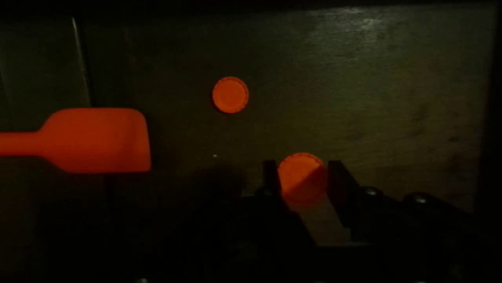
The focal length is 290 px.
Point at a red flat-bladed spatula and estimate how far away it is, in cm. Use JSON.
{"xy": [98, 141], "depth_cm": 25.5}
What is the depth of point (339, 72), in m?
0.262
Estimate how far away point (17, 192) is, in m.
0.268
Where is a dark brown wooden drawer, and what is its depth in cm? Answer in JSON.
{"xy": [352, 78], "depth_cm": 26.4}
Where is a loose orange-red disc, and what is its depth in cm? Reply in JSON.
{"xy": [230, 94], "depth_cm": 25.6}
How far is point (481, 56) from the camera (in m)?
0.267
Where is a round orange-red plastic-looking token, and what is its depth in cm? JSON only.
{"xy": [301, 179], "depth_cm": 18.2}
